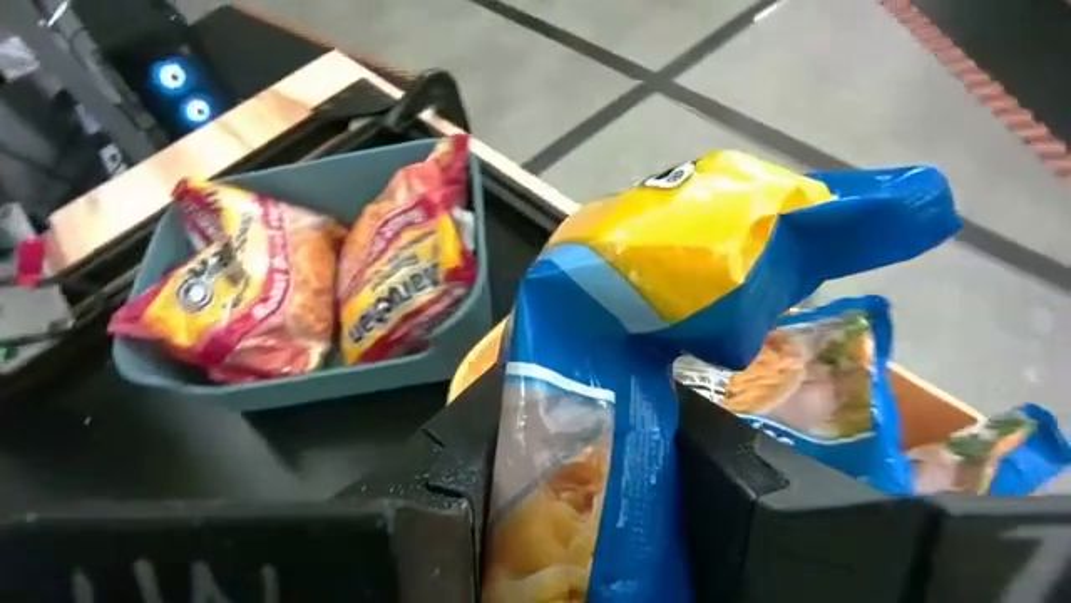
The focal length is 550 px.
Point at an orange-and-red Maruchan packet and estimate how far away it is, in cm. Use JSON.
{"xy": [236, 312], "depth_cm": 31.1}
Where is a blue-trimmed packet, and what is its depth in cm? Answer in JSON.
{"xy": [998, 459], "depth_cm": 16.8}
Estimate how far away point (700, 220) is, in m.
0.077
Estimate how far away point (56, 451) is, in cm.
34.3
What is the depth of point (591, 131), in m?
1.690
